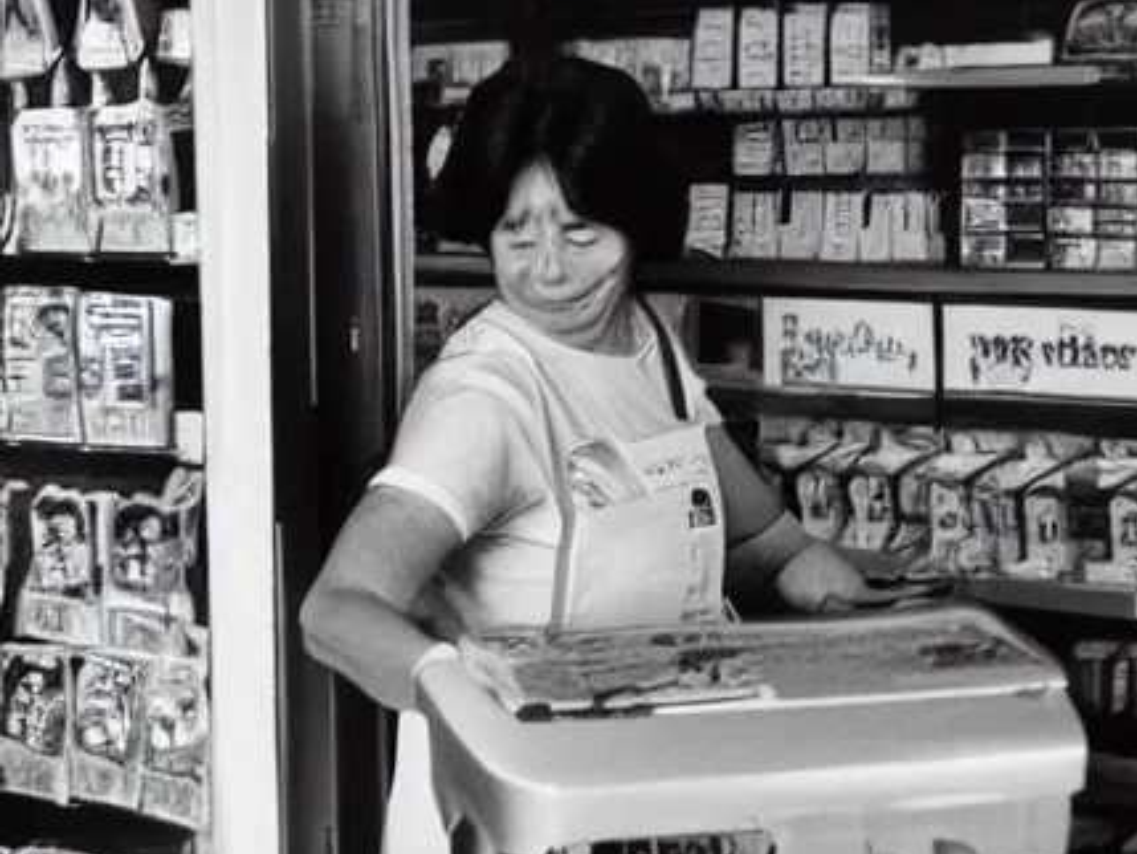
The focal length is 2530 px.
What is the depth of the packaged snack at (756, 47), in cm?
434.8
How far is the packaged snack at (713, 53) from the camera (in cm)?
438.7
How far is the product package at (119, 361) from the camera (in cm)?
350.6
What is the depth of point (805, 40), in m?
4.309
